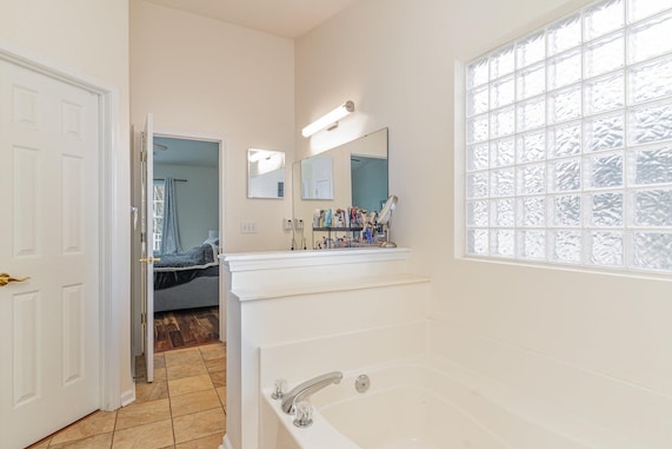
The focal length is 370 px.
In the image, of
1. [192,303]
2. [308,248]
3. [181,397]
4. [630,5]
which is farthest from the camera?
[192,303]

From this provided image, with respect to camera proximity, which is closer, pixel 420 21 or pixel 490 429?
pixel 490 429

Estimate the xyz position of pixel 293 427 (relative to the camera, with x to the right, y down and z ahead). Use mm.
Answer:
(-151, 722, 1324)

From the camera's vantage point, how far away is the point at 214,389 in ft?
8.30

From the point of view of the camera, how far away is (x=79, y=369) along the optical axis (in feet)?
7.13

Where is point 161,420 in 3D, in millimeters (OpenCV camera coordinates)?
(-1002, 1125, 2144)

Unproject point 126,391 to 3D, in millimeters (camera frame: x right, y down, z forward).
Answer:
(-1317, 1051, 2345)

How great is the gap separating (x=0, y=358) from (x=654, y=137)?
292 centimetres

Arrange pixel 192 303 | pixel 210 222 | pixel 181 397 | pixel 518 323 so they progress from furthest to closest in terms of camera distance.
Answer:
pixel 210 222 → pixel 192 303 → pixel 181 397 → pixel 518 323

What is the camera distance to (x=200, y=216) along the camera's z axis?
25.1 ft

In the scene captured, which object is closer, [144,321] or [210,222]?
[144,321]

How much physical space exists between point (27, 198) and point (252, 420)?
5.22ft

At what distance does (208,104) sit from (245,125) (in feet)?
1.17

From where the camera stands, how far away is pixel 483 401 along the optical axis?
1.60 metres

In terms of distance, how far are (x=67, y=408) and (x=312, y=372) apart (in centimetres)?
148

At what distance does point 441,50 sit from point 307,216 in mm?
1801

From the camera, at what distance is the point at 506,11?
1.70 metres

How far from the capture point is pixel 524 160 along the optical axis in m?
1.72

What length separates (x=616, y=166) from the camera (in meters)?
1.39

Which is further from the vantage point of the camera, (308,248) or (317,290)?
(308,248)

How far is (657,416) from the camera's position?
1.23m

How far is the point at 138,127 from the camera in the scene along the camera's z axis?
3010 millimetres

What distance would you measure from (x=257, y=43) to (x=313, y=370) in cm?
304
